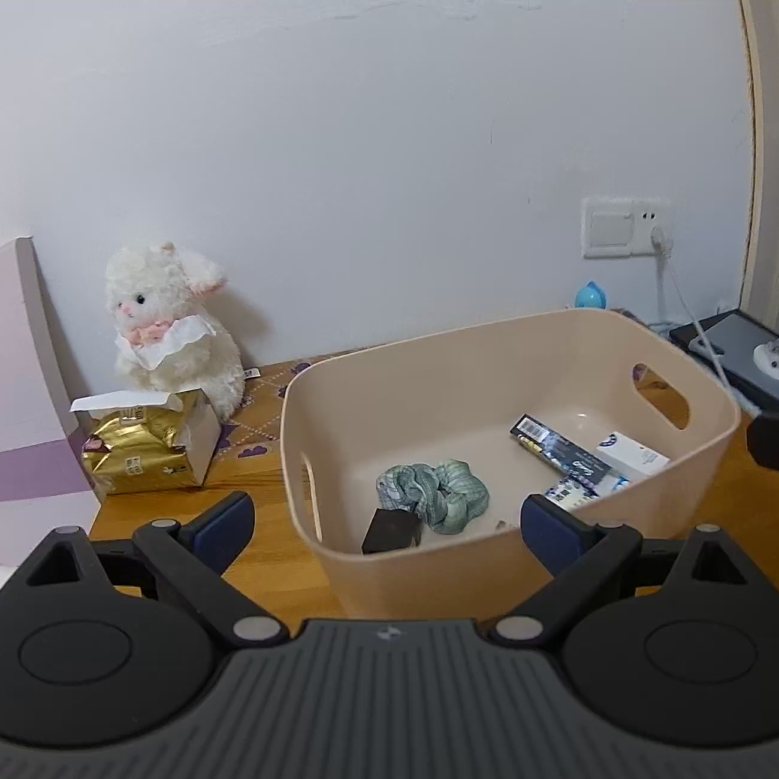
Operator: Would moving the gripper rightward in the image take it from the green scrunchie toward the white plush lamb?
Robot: No
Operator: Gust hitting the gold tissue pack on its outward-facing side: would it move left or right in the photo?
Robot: Right
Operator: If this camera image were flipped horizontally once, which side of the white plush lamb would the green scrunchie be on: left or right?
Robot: Left
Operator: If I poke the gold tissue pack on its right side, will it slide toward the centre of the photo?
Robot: No
